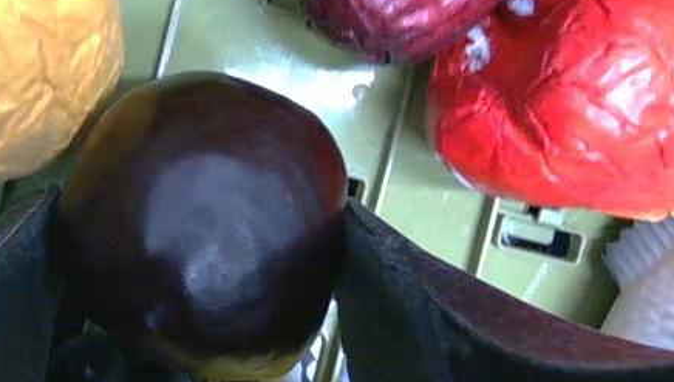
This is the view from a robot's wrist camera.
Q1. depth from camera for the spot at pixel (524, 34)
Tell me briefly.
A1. Along the camera's viewing axis, the spot at pixel (524, 34) is 150 millimetres out.

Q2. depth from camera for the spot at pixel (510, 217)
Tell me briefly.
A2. Along the camera's viewing axis, the spot at pixel (510, 217) is 197 millimetres out.

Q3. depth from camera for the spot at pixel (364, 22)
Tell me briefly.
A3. Along the camera's viewing axis, the spot at pixel (364, 22) is 142 millimetres out.

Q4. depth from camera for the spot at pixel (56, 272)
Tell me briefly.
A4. Along the camera's viewing axis, the spot at pixel (56, 272) is 132 millimetres out.

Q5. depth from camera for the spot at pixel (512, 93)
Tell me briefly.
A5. Along the camera's viewing axis, the spot at pixel (512, 93) is 147 millimetres out.

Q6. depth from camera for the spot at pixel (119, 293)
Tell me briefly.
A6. Along the camera's viewing axis, the spot at pixel (119, 293) is 114 millimetres out.

